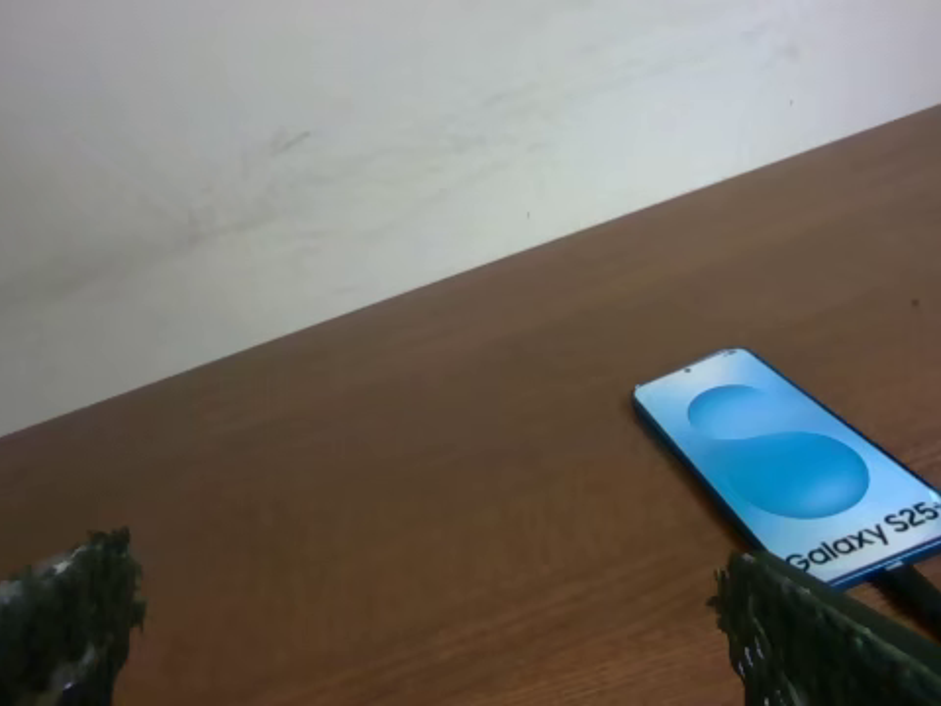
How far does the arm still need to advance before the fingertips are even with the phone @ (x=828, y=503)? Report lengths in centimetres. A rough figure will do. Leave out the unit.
15
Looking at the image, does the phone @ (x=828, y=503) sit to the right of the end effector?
Yes
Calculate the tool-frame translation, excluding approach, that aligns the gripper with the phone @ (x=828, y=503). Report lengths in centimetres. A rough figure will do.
17 right, 11 down
